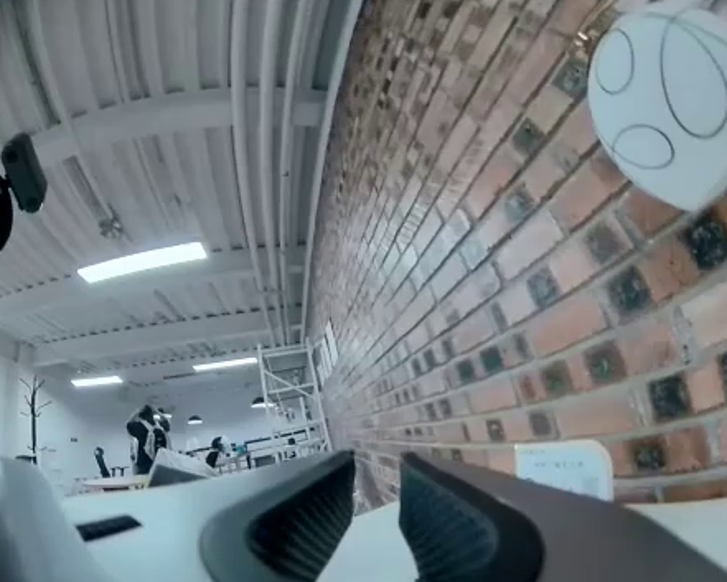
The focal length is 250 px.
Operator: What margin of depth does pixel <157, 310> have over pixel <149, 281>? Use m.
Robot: Around 0.76 metres.
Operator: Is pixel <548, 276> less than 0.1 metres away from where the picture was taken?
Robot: No.
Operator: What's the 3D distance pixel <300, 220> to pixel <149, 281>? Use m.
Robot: Around 1.90 metres.
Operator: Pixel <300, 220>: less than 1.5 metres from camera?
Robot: No.
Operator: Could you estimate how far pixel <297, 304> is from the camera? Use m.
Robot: Around 3.85 metres.
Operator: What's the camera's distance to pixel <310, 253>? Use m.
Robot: Around 2.26 metres.
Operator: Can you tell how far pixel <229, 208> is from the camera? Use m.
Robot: Around 2.27 metres.
